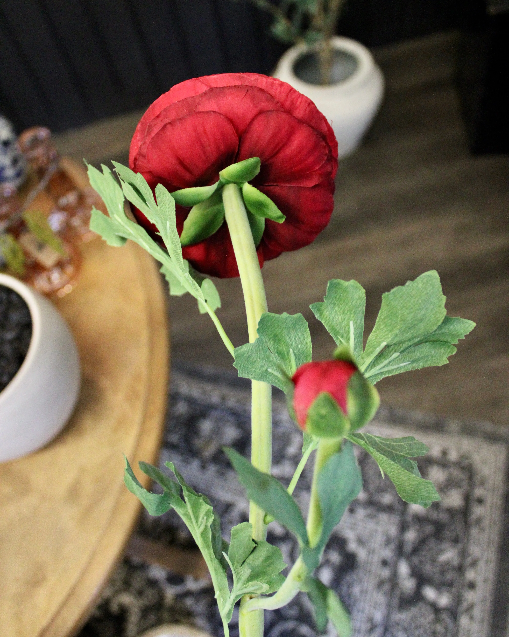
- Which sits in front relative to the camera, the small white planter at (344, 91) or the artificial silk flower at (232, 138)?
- The artificial silk flower.
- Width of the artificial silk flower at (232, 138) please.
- 9.2 centimetres.
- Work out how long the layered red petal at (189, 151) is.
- 4.7 centimetres.
